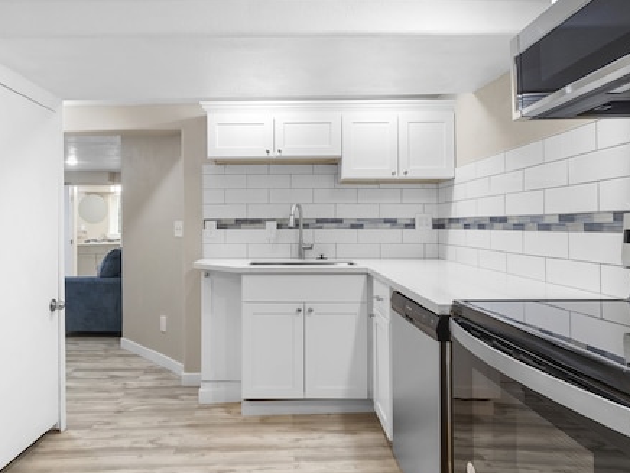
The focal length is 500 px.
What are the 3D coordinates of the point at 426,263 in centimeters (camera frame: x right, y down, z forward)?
(71, 18, 324)

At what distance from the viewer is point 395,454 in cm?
227

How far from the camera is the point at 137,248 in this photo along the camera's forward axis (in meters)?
4.47

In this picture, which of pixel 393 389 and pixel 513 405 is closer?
pixel 513 405

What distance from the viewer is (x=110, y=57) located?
229 centimetres

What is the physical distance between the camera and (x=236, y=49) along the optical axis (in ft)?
7.37

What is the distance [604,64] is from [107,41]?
6.04 ft

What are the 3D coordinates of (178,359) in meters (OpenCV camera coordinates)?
(-1.12, 1.01, 4.02)

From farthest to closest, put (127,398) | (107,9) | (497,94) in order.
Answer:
(127,398) > (497,94) > (107,9)

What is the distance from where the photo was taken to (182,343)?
3.85 meters

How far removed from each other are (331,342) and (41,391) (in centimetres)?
163

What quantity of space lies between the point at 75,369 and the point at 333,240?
2418 millimetres

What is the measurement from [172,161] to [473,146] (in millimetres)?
2451

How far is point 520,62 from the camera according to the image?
151 cm

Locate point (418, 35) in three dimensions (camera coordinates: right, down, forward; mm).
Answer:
(428, -838, 2131)

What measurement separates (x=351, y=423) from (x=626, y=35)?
2389mm

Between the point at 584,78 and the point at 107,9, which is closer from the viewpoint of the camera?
the point at 584,78

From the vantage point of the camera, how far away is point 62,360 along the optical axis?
2.82 m

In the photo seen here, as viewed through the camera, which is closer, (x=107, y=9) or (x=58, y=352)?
(x=107, y=9)

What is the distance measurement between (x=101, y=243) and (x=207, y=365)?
20.8 feet

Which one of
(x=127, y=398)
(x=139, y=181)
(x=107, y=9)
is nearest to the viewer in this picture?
(x=107, y=9)

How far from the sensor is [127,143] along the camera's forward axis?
4.55m

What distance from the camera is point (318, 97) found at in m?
3.16
